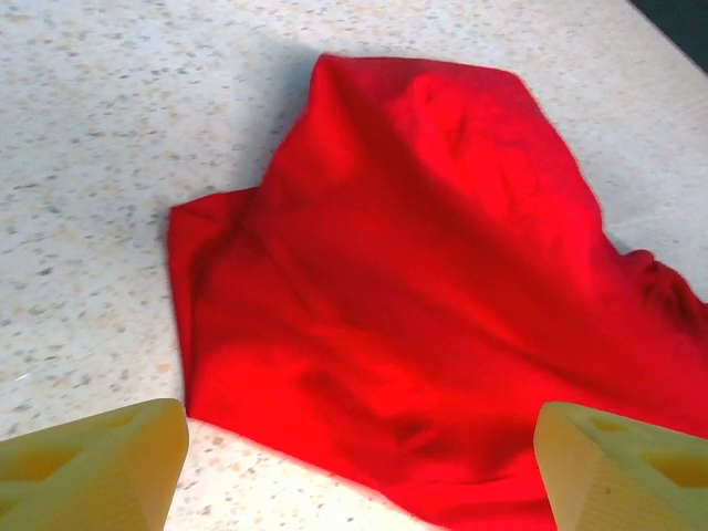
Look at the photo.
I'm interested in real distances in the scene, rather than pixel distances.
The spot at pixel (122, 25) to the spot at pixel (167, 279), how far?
124 millimeters.
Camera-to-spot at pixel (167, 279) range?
190 millimeters.
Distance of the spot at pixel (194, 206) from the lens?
200 millimeters.
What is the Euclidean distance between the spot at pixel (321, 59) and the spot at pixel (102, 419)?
210 millimeters.
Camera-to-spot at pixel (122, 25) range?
203 millimeters.
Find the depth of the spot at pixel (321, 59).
233 millimeters.
